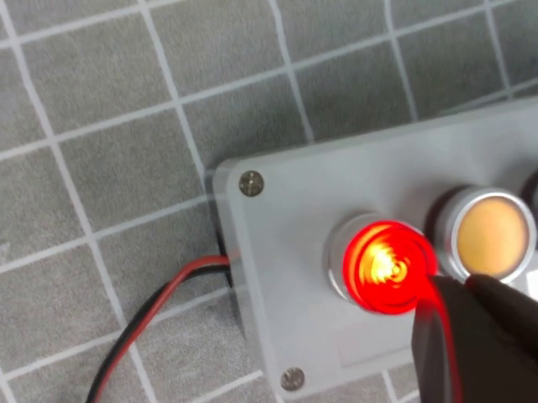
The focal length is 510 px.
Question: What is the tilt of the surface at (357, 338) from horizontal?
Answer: About 5°

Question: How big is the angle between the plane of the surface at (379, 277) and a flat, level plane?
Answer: About 4°

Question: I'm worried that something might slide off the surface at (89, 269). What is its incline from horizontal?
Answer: About 0°

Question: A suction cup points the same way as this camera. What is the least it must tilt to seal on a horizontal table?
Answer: About 12°

